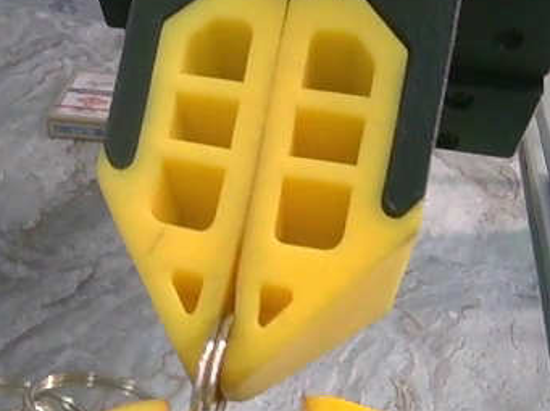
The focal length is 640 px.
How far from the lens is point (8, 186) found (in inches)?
17.06

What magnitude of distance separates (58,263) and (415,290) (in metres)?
0.221

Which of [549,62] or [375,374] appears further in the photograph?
[375,374]

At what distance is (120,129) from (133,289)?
28.6 cm

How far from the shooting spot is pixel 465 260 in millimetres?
430

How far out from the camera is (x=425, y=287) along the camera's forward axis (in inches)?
15.93

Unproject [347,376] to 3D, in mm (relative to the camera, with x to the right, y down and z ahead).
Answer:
(38, 91, 342)

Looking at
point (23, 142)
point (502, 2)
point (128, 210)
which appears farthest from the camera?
point (23, 142)

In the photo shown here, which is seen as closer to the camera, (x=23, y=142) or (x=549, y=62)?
(x=549, y=62)

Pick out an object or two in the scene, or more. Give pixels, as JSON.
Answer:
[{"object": "ring", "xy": [212, 373]}]

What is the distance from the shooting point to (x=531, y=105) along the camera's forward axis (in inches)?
5.57

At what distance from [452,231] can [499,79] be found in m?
0.326

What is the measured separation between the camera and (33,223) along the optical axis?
0.406 metres

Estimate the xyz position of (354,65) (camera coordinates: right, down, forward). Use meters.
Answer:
(0.012, -0.022, 0.101)

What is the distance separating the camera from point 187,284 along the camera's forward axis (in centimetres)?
9.4

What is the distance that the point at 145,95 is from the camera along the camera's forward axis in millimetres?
99

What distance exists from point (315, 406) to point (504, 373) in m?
0.303

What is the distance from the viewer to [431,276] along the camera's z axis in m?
0.414
